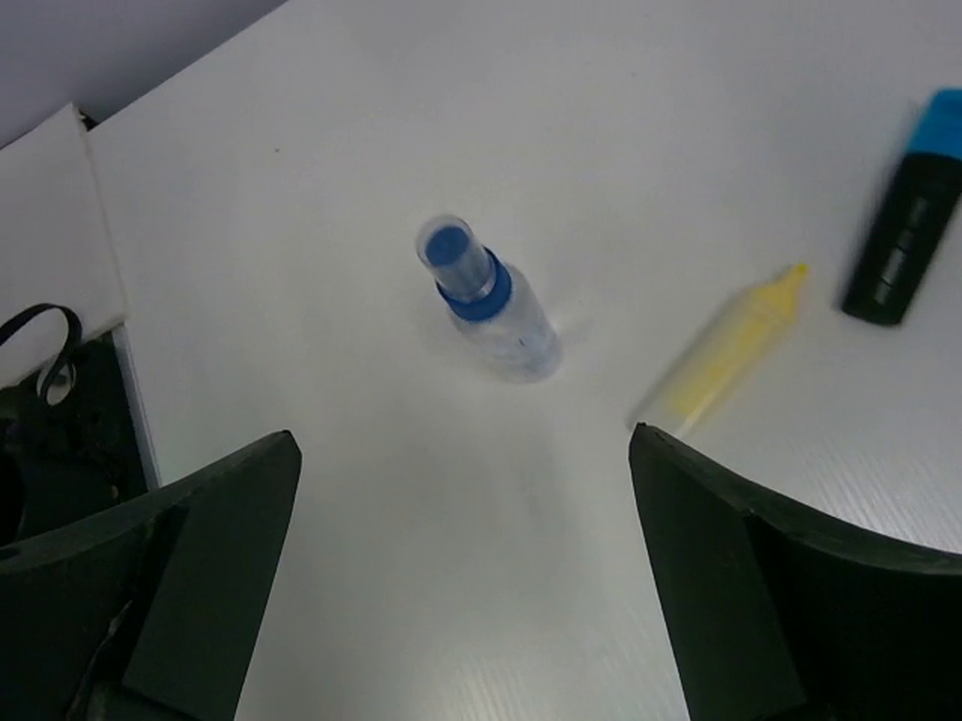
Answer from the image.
Prompt: Fingertips to the yellow marker at (722, 361): how far? Round it.
Response: About 0.15 metres from the yellow marker at (722, 361).

